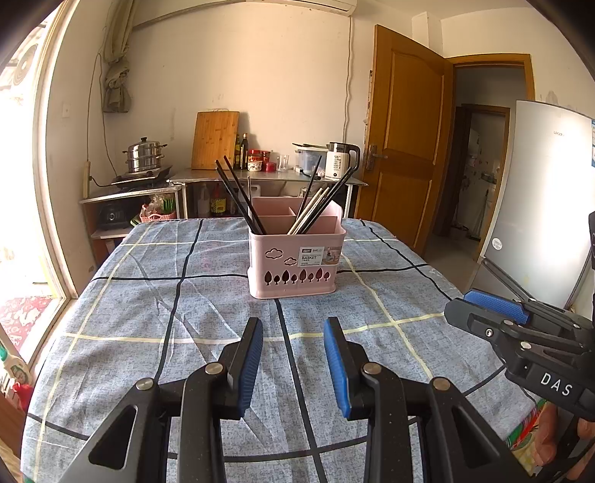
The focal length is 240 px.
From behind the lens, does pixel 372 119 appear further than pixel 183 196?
Yes

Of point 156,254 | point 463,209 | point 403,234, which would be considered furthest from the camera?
point 463,209

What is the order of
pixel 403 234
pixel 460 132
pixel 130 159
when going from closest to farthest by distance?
pixel 130 159 < pixel 403 234 < pixel 460 132

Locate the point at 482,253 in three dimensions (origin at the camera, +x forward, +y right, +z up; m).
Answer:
(2.238, 2.287, -0.084)

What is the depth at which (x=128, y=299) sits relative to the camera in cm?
30.7

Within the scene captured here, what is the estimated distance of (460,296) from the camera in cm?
38.7

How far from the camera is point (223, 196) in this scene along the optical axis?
1.60 m

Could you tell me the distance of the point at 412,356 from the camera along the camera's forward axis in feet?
0.87

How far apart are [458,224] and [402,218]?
208.7 centimetres

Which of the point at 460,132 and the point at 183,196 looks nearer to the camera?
the point at 183,196

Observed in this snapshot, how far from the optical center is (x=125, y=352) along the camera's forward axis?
0.22 meters

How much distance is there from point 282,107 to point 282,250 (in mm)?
1565

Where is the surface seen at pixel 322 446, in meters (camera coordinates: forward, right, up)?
(0.158, 0.025, -0.192)

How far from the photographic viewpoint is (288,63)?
1.39 m

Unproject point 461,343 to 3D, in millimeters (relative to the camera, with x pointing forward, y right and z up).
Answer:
(280, 265, -156)

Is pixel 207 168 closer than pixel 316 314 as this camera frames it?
No

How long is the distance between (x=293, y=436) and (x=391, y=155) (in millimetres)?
1680

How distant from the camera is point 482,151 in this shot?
263.9cm

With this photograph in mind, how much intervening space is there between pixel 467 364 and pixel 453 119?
204.6cm

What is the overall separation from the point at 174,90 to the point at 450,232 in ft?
12.17

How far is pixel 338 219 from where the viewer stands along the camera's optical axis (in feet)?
1.27

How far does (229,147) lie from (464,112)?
3.06m

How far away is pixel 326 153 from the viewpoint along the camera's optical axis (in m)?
1.51
